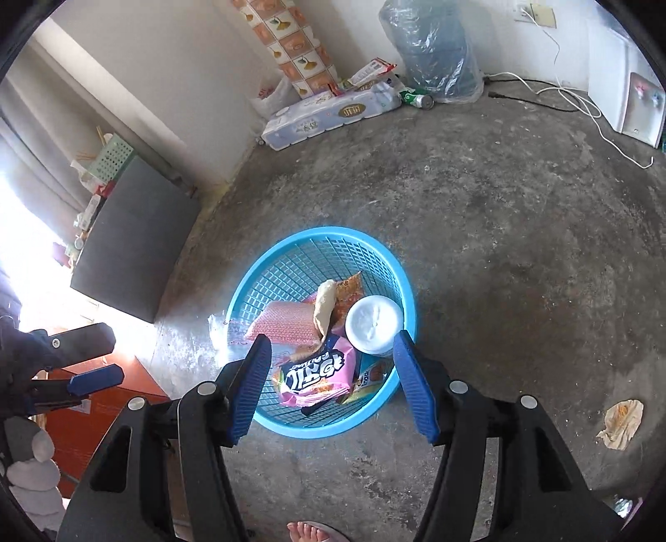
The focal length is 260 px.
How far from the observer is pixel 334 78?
77.5 centimetres

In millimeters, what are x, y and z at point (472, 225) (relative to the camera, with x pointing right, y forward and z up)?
(281, 446, 99)

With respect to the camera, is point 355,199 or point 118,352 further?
point 118,352

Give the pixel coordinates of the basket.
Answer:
(291, 258)

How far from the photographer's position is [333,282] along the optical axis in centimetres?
31.7

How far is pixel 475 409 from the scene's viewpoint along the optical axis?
63mm

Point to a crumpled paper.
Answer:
(620, 423)

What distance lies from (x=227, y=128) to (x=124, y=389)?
1.043 meters

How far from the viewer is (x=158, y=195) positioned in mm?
814

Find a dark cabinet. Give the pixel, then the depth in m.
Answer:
(133, 241), 0.747 m

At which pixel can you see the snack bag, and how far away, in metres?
(316, 370), 0.263 metres

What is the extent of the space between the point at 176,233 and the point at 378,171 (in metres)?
0.817

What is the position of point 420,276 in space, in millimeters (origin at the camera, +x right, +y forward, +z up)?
(167, 456, -2)

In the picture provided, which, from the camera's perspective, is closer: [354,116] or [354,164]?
[354,164]

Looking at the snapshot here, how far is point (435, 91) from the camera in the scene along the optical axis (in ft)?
1.980

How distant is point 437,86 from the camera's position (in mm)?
587

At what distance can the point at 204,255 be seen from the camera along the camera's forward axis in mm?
826

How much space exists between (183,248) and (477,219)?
1024 mm

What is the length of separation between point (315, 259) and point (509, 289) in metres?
0.335

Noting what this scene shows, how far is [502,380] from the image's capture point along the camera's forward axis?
316mm

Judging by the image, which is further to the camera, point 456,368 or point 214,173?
point 214,173
